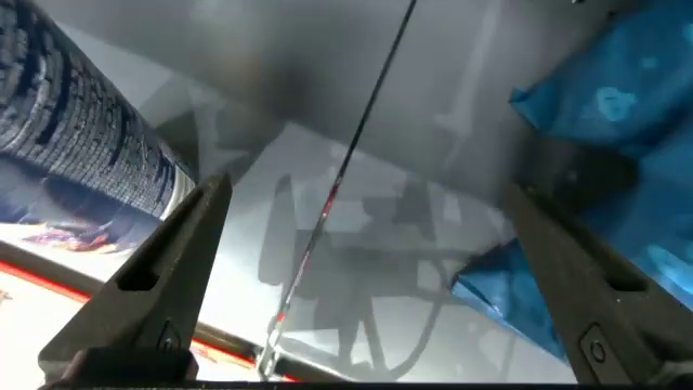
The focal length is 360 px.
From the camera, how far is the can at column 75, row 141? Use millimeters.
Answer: 99 mm.
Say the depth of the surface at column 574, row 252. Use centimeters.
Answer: 8.4 cm.
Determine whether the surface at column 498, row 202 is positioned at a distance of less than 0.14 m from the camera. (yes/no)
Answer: No.
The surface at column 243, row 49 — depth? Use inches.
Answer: 9.2 in.
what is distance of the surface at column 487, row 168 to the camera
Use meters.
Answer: 0.231 m.
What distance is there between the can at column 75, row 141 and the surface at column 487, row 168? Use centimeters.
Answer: 21.4 cm.
